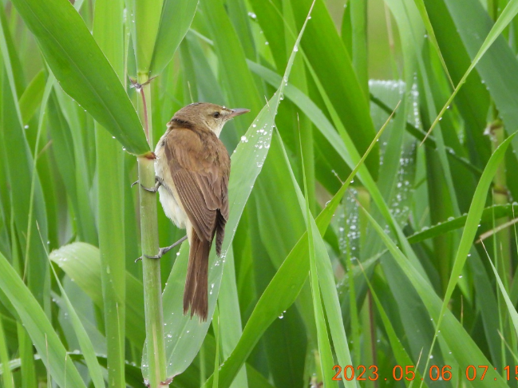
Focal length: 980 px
> Could you tell me the width of the green leaf located at column 239, row 197, in cm? Roughly is fine.
about 4 cm
> i wonder if the brown bird located at column 196, row 188 is wider than 3 cm
Yes or no?
yes
> how long the brown bird located at column 196, row 188 is, in cm? Roughly is fine.
about 17 cm
> At what distance from the camera does the green leaf located at column 239, row 197 appear, in cm? Roughly is fine.
about 75 cm
> Could you tell me how long the green leaf located at column 239, row 197 is in the real world, in cm? Roughly is fine.
about 29 cm
